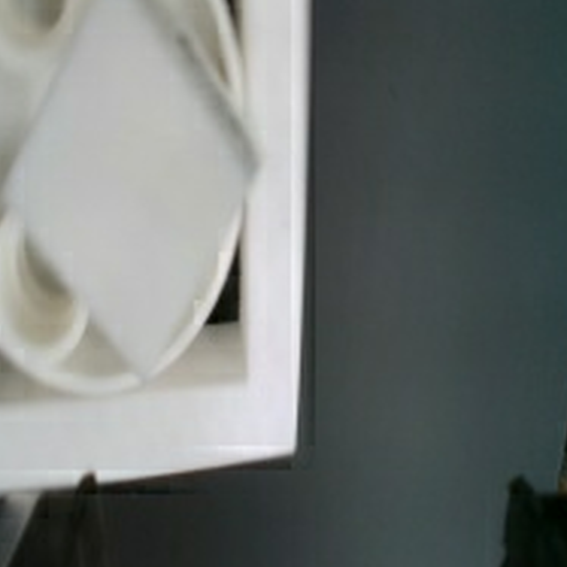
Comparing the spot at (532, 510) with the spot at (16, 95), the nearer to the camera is the spot at (532, 510).
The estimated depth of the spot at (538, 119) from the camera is 21.5 centimetres.
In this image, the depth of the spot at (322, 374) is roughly 22.1 centimetres.
